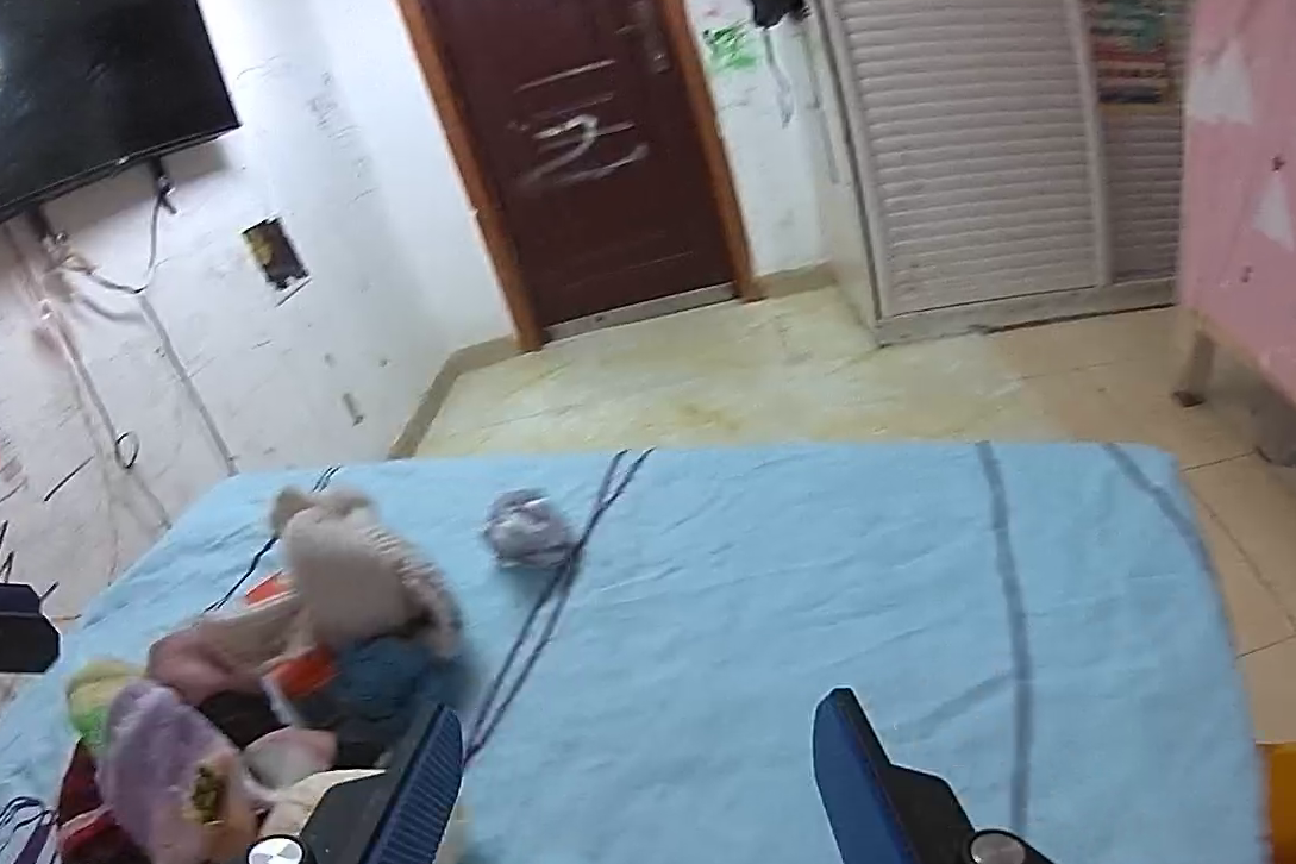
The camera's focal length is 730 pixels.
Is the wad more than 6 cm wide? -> no
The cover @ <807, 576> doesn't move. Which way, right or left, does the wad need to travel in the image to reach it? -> right
